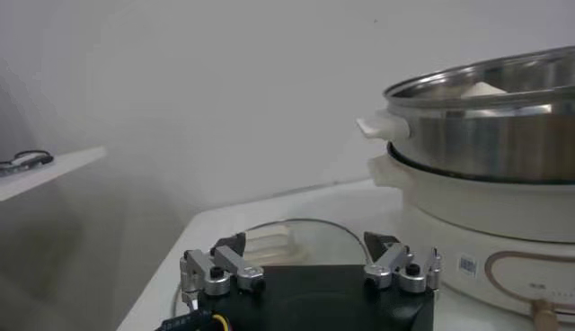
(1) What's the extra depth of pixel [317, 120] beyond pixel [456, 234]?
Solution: 14 inches
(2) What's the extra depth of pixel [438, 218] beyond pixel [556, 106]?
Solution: 4 inches
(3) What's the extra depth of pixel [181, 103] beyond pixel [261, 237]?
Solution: 9 inches
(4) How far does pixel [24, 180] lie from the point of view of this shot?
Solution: 16 inches
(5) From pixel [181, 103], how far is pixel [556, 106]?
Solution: 24 inches
